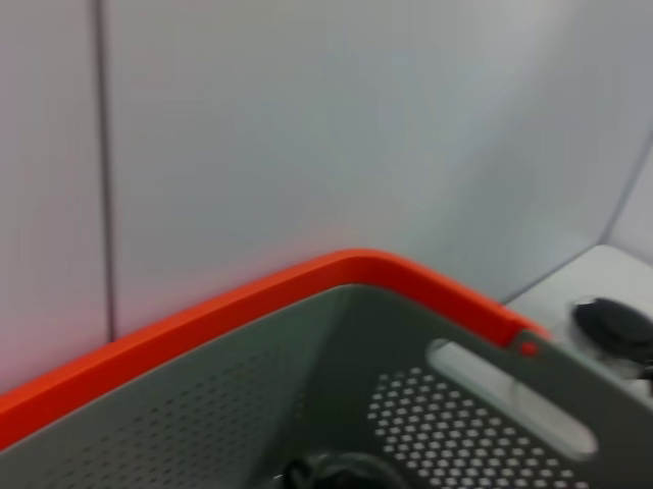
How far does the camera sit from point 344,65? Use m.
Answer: 0.339m
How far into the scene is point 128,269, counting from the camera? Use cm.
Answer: 30.2cm
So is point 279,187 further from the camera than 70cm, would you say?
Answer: no
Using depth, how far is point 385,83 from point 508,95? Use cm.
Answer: 16.0cm
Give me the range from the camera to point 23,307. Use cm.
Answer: 27.2cm
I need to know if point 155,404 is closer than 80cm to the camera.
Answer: yes
